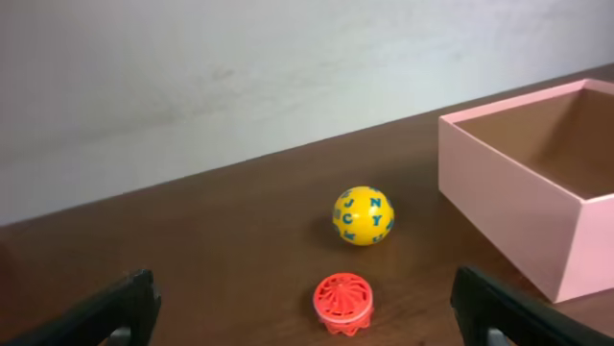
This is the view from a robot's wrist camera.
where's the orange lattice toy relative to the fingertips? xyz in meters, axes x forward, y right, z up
(0.179, 0.031, -0.072)
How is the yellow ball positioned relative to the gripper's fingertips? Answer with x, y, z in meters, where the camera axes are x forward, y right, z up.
(0.224, 0.056, -0.006)
